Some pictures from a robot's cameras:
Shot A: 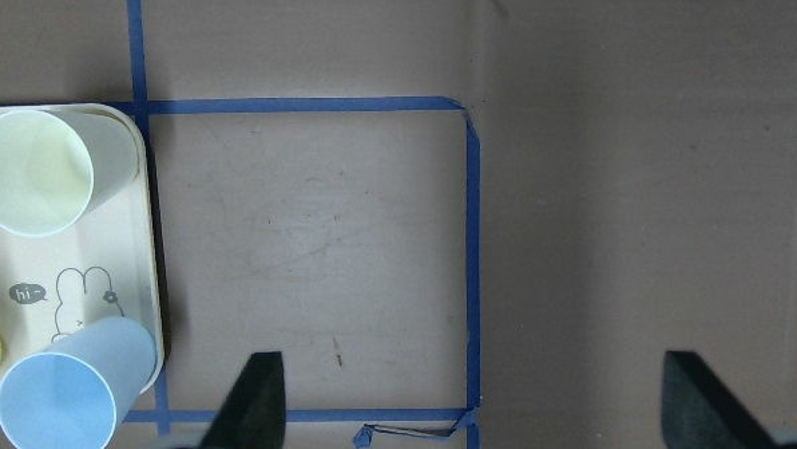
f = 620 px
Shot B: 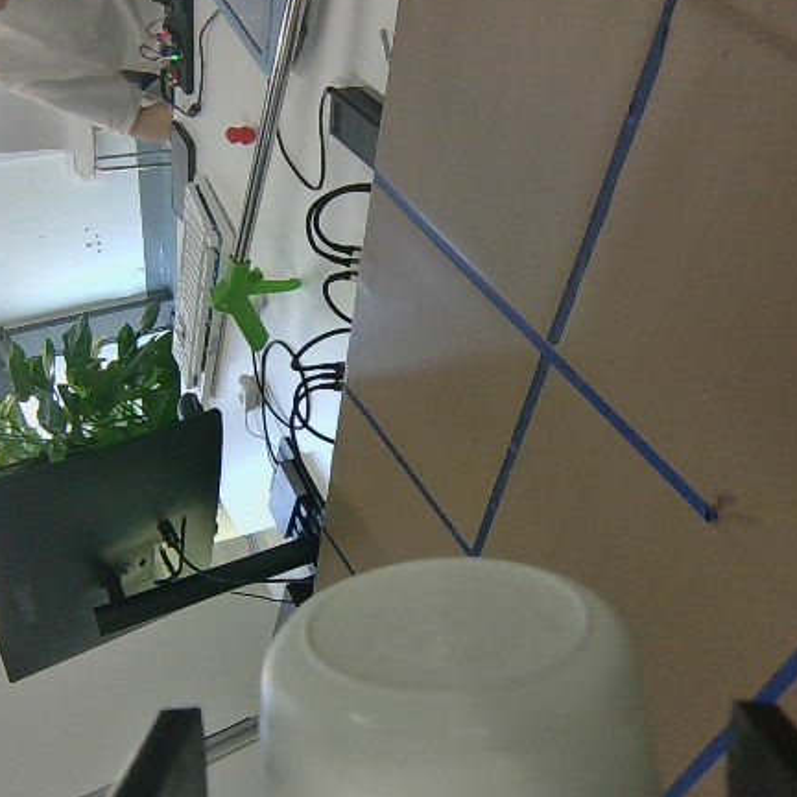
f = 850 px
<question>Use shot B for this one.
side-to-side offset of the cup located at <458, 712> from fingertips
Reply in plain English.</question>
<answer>The horizontal offset in the image from the tool tip to the cup located at <458, 712> is 0.3 cm left.</answer>
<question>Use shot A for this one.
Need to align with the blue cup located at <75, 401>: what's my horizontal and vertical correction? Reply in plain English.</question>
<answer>The gripper is lined up with the blue cup located at <75, 401> once it moves 26.6 cm left and 15.7 cm down.</answer>
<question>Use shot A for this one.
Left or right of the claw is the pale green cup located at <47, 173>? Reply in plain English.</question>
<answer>Relative to my fingers, the pale green cup located at <47, 173> is on my left.</answer>
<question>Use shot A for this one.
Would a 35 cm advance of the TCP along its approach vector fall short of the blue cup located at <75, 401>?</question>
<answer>no</answer>
